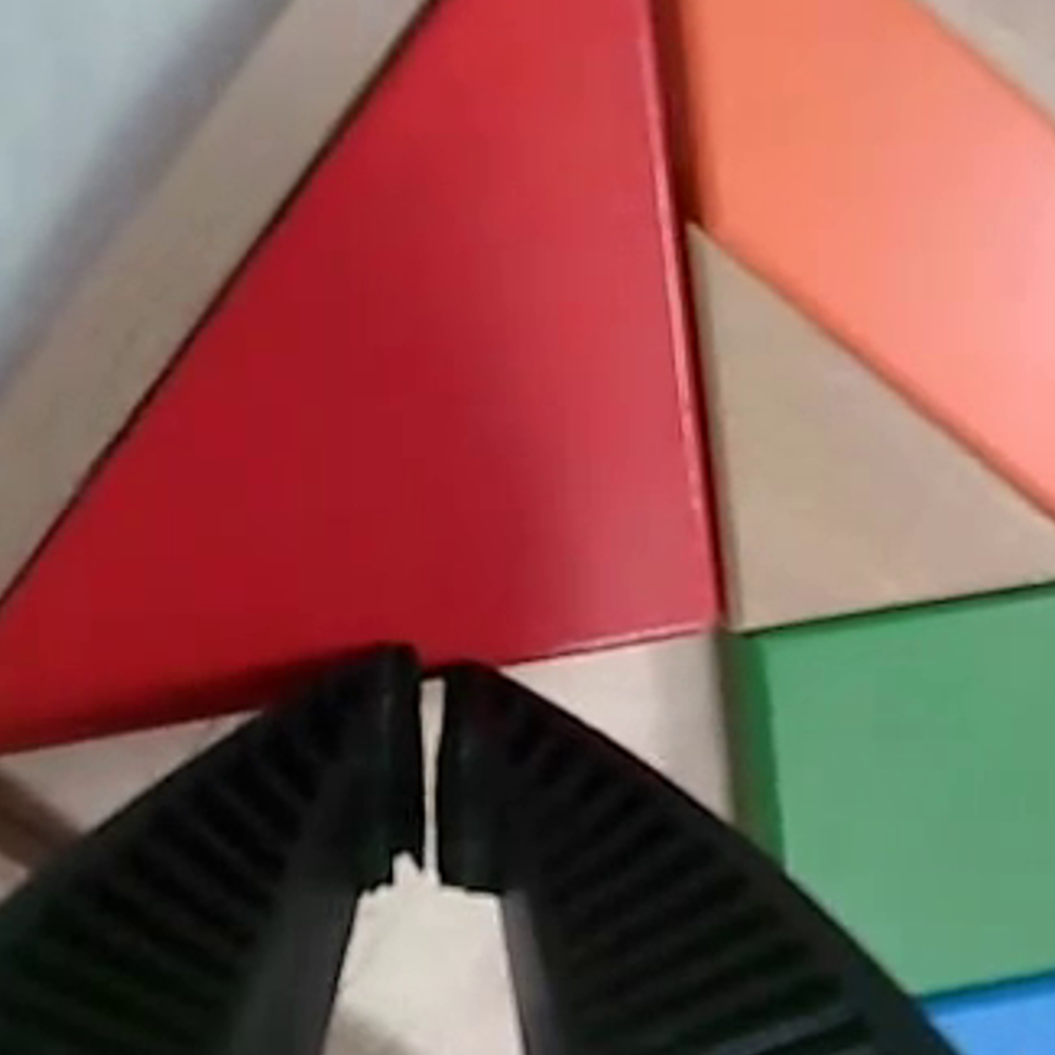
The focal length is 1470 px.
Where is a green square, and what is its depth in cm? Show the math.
Location: (943, 770)
Opposite edges: (923, 604), (985, 985)
Size in the image = √((985 - 923)² + (985 - 604)²) = 386 px
Physical size ≈ 3.5 cm
Distance = focal length · physical size / size in the image = 1470 · 3.5 / 386 = 13.3 cm
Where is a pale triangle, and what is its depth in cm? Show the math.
Location: (845, 478)
Opposite edges: (728, 607), (898, 398)
Size in the image = √((898 - 728)² + (607 - 398)²) = 269 px
Physical size ≈ 2.2 cm
Distance = focal length · physical size / size in the image = 1470 · 2.2 / 269 = 12.0 cm
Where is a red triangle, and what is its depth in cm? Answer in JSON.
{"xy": [394, 413], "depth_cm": 11.9}
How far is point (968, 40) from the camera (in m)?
0.121
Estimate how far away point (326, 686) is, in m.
0.115
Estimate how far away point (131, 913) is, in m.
0.093
